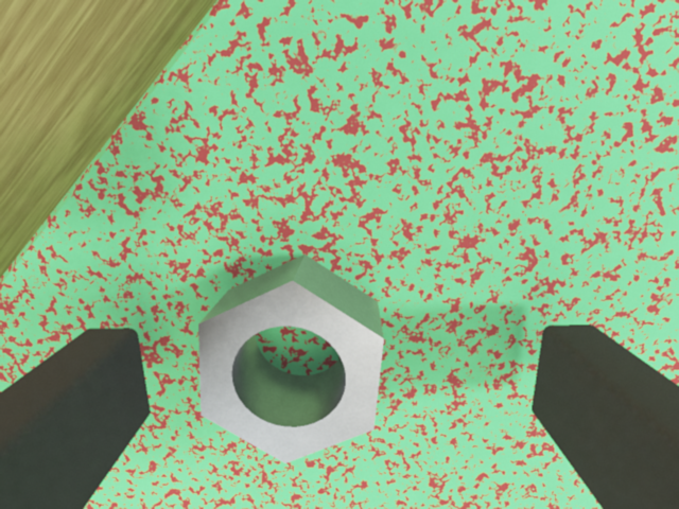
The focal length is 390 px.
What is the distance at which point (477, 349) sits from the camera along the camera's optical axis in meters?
0.102

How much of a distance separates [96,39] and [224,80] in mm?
402

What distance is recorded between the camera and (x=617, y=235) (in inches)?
3.66

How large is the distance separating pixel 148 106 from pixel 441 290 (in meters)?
0.082

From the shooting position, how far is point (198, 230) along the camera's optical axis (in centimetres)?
9.6

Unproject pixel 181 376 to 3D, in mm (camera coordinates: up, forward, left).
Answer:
(-34, 108, 44)

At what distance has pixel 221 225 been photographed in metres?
0.096

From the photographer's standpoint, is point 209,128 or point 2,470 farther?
point 209,128

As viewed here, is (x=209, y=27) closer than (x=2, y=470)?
No

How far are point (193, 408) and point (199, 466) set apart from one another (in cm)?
2.0

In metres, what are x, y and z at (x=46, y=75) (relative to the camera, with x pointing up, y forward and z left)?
(0.169, 0.366, 0.277)

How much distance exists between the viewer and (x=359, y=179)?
0.301ft

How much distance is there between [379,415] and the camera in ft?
0.356

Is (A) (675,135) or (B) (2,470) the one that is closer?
(B) (2,470)

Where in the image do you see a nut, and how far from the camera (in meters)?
(278, 395), 0.096 meters

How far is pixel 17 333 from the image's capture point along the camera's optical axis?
10.6 cm

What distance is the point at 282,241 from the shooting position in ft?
0.316

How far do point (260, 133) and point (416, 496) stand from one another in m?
0.111
